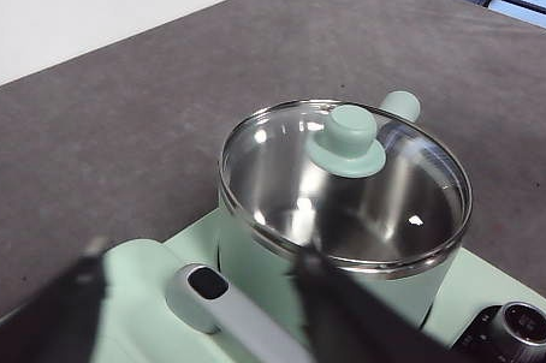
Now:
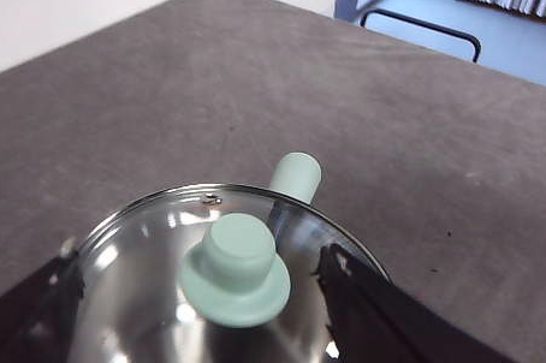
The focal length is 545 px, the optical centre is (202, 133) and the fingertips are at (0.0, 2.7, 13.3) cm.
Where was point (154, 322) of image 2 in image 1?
[282, 204]
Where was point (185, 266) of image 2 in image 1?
[311, 142]
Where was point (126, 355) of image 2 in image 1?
[263, 217]
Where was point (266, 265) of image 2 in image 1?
[369, 138]
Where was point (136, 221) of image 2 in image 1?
[278, 119]
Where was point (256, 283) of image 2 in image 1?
[361, 151]
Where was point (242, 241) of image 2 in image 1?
[354, 119]
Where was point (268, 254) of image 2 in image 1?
[372, 131]
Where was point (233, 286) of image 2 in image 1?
[345, 152]
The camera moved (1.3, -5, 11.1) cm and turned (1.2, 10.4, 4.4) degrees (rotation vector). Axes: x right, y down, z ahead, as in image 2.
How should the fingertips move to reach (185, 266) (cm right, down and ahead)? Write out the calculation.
In image 1: (311, 142)
Lens distortion: small
Corrected for the turn = (311, 142) rotated by (-1.2, -10.4, -4.4) degrees = (212, 149)
Parallax in y = 149 − 266 = -117 px
Pixels from centre = 149 − 133 = 16 px
Depth = (focal length × move down − pixels from centre × move ahead) / parallax = (545 × (-5) − 16 × 11.1) / (-117) = (-2725 − 177.6) / (-117) = -2902.6 / (-117) = 24.8 cm
Right of the camera = (x − centre x) × depth / focal length = (185 − 202) × 24.8 / 545 = -0.8 cm
Down from the camera = (y − centre y) × depth / focal length = (266 − 133) × 24.8 / 545 = 6.1 cm
From the fingertips = (right, down, depth) − fingertips = (-0.8, 6.1, 24.8) − (0.0, 2.7, 13.3) = (-0.8, 3.4, 11.5) cm
Between the fingers? no
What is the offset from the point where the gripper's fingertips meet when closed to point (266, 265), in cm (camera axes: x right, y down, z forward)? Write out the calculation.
In image 1: (369, 138)
Lens distortion: small
Corrected for the turn = (369, 138) rotated by (-1.2, -10.4, -4.4) degrees = (266, 140)
Parallax in y = 140 − 265 = -125 px
Pixels from centre = 140 − 133 = 7 px
Depth = (focal length × move down − pixels from centre × move ahead) / parallax = (545 × (-5) − 7 × 11.1) / (-125) = (-2725 − 77.7) / (-125) = -2802.7 / (-125) = 22.4 cm
Right of the camera = (x − centre x) × depth / focal length = (266 − 202) × 22.4 / 545 = 2.6 cm
Down from the camera = (y − centre y) × depth / focal length = (265 − 133) × 22.4 / 545 = 5.4 cm
From the fingertips = (right, down, depth) − fingertips = (2.6, 5.4, 22.4) − (0.0, 2.7, 13.3) = (2.6, 2.7, 9.1) cm
Between the fingers? no
